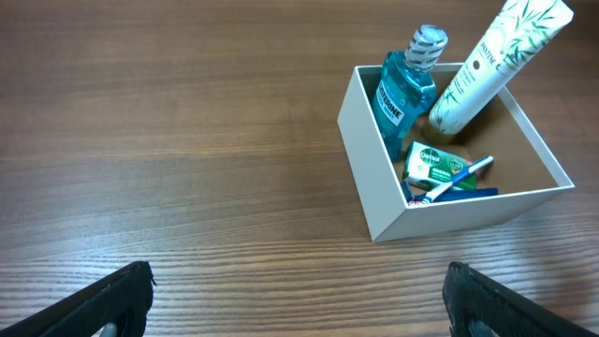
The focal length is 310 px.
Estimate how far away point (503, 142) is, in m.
0.377
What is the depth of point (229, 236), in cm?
34.4
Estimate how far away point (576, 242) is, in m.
0.385
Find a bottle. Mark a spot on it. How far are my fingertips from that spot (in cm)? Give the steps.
Where the fingertips would meet: pixel (296, 277), depth ≈ 9.5 cm
Bottle: pixel (404, 97), depth ≈ 32.4 cm
Forward = object depth - fingertip depth = 32.4 - 9.5 = 22.9 cm
Right of the fingertips ≈ 11.3 cm
Down from the fingertips ≈ -11.0 cm
Straight-line distance = sqrt(forward^2 + right^2 + down^2) = sqrt(22.9^2 + 11.3^2 + (-11.0)^2) = 27.8 cm
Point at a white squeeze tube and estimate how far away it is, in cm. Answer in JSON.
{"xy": [529, 21], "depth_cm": 29.0}
